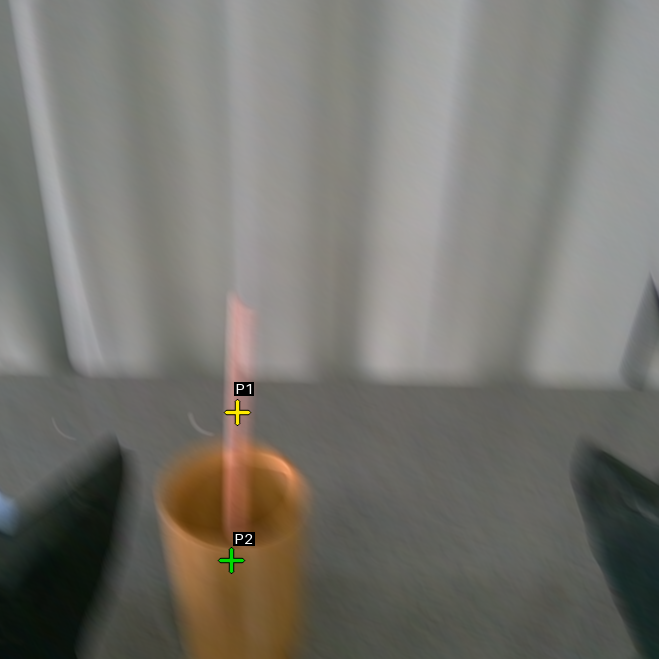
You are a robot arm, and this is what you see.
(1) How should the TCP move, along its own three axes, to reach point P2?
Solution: Left 4.3 centimetres; down 17.4 centimetres; forward 11.2 centimetres.
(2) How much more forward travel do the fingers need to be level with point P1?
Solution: 19.1 centimetres.
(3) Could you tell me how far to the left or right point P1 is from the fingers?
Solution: Left 4.6 centimetres.
